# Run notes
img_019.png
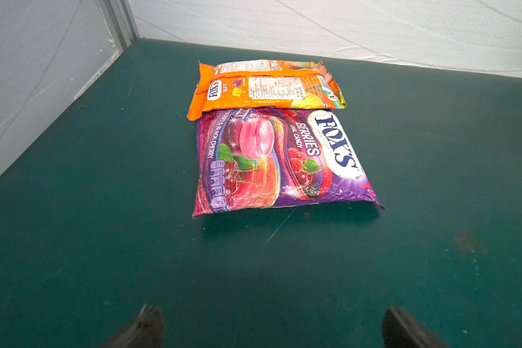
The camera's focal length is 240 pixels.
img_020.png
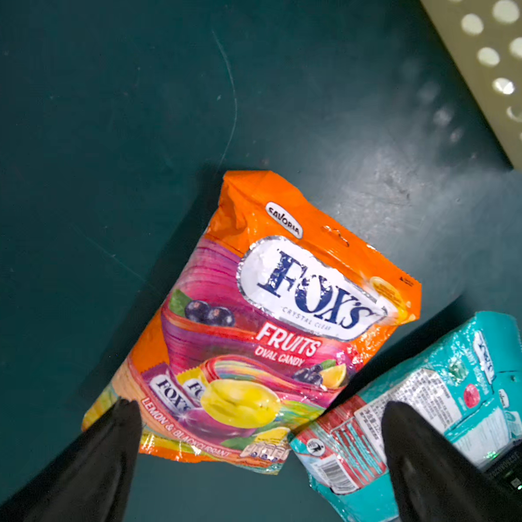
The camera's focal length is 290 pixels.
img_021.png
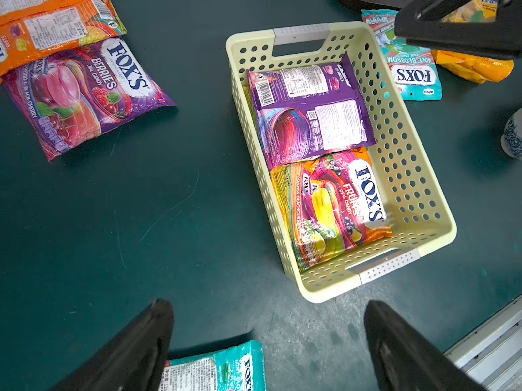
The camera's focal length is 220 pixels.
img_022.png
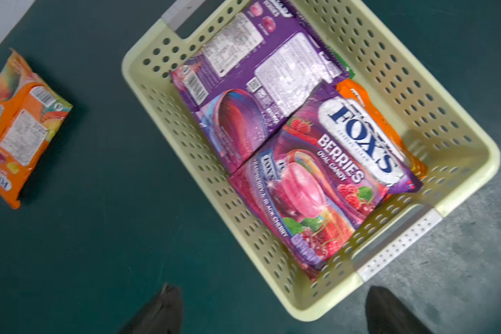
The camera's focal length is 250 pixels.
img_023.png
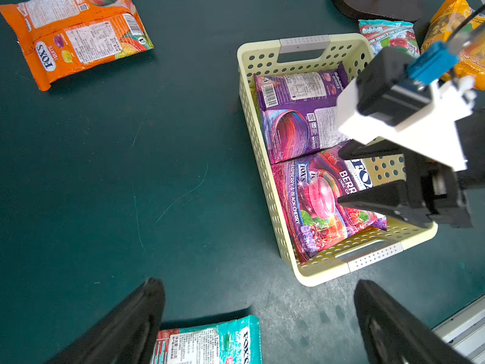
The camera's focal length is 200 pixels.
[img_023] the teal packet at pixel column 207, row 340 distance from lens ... 24.9 cm.
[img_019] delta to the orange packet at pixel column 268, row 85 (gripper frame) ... Left by 0.5 cm, up by 6.6 cm, forward by 21.8 cm.
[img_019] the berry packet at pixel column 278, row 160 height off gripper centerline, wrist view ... Up by 2.0 cm.
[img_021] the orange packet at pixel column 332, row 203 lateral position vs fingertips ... Right by 8.6 cm.
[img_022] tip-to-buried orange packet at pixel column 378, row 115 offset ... Right by 11.3 cm, up by 0.7 cm, forward by 20.0 cm.
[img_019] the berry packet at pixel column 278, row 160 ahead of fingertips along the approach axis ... 12.1 cm.
